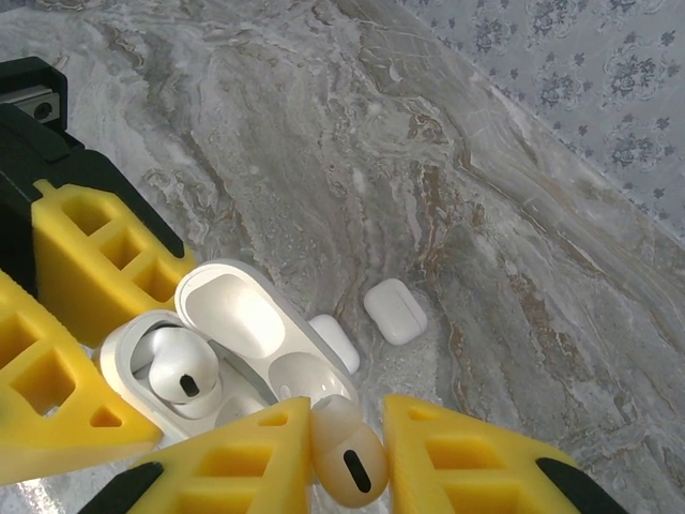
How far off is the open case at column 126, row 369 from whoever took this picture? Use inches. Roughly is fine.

4 in

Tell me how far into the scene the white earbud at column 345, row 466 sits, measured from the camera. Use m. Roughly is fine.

0.08 m

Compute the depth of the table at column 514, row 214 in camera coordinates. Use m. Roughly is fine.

0.47 m

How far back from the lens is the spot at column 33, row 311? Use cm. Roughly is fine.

9 cm

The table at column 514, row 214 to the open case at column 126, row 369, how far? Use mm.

456 mm

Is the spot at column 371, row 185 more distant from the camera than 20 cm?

yes

